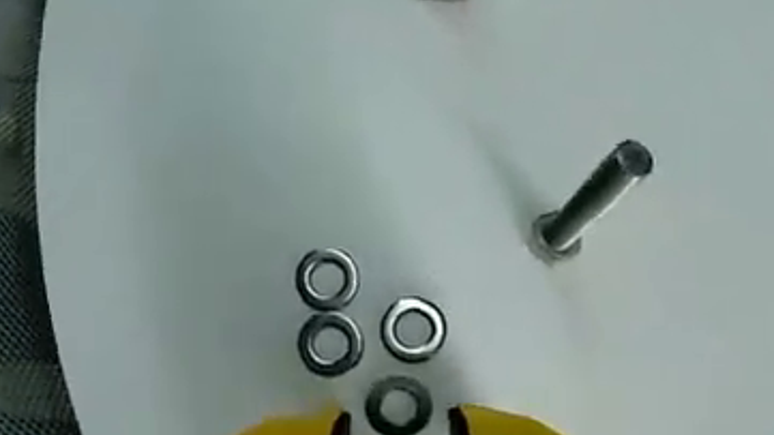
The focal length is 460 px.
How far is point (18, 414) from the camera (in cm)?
13.2
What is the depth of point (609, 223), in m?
0.14
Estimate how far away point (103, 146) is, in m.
0.16
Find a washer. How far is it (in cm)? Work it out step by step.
Position in the image: (410, 305)
Opposite edges: (414, 298), (414, 361)
Span in the image = 361 − 298 = 63 px
Actual span ≈ 1.9 cm
Depth = focal length × actual span ÷ span in the image = 460 × 1.9 ÷ 63 = 13.9 cm
